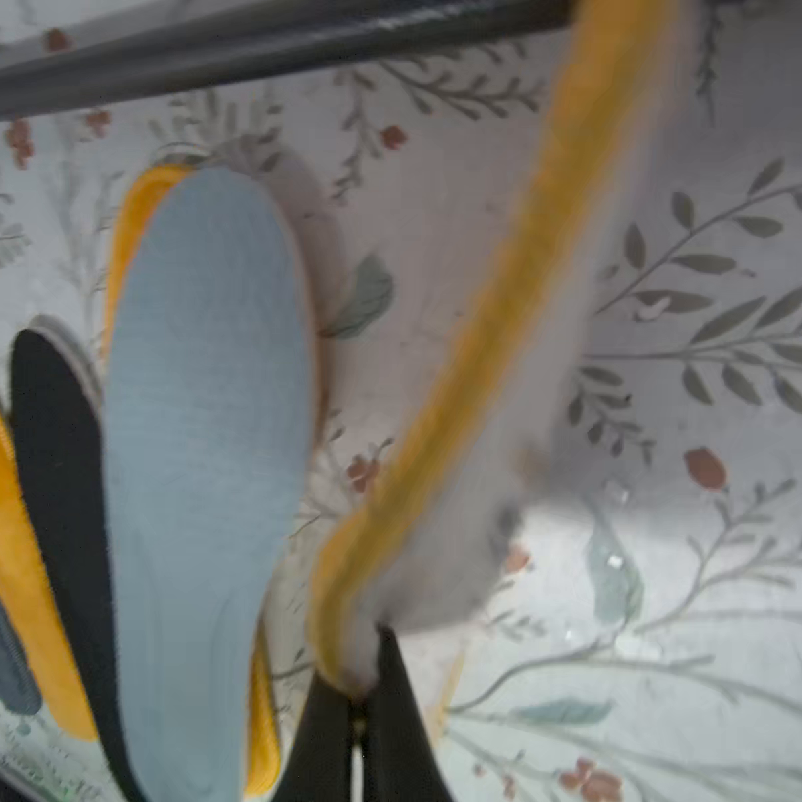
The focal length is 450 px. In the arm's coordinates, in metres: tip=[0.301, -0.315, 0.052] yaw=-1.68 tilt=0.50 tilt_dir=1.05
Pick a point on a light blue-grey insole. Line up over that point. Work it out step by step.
Light blue-grey insole: at (210, 377)
Going straight down, the gripper lands at: (435, 541)
Error right in the picture: about -0.073 m
Error up in the picture: about 0.041 m
Picture right, in the arm's axes = (cos(yaw), sin(yaw)) = (cos(-1.68), sin(-1.68)) = (-0.109, -0.994)
Picture up, in the arm's axes = (-sin(yaw), cos(yaw)) = (0.994, -0.109)
Move = error right * picture right + error up * picture up = -0.073 * (-0.109, -0.994) + 0.041 * (0.994, -0.109) = (0.049, 0.068) m
Goal = tip + move = (0.301, -0.315) + (0.049, 0.068) = (0.350, -0.247) m
Length of the move = sqrt(0.049^2 + 0.068^2) = 0.084 m
Lined up to begin with (within 0.02 m)? 0.084 >= 0.02, so no
